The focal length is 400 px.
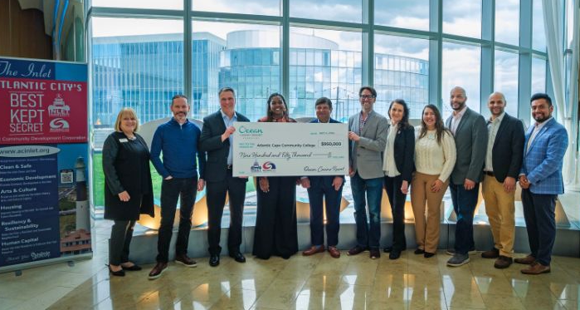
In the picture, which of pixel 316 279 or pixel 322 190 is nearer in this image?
pixel 316 279

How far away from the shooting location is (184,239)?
11.6 feet

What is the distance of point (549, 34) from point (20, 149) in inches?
249

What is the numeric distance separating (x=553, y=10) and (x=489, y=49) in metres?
0.90

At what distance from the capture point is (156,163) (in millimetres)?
3236

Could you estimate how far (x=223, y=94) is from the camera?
3.49 m

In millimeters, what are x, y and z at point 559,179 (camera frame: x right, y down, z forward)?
(2137, 191, 3158)

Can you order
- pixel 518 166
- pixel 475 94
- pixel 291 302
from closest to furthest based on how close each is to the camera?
pixel 291 302
pixel 518 166
pixel 475 94

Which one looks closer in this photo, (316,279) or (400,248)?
(316,279)

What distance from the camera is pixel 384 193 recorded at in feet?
13.9

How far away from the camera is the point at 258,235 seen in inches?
147

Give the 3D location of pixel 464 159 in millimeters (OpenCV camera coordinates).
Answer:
(1548, 37, 3538)

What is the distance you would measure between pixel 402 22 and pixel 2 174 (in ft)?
15.9

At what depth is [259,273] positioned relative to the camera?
10.7ft

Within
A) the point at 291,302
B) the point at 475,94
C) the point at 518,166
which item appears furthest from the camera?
the point at 475,94

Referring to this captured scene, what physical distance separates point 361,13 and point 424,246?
10.2ft

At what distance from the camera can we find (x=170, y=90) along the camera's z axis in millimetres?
4552

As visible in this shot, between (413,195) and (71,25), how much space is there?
3.48m

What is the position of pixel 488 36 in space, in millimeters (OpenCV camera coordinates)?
(2998, -1781, 6034)

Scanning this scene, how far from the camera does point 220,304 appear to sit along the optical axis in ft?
8.71

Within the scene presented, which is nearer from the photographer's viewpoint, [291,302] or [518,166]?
[291,302]

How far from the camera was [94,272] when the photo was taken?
3.35 metres

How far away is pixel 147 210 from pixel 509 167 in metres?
3.09
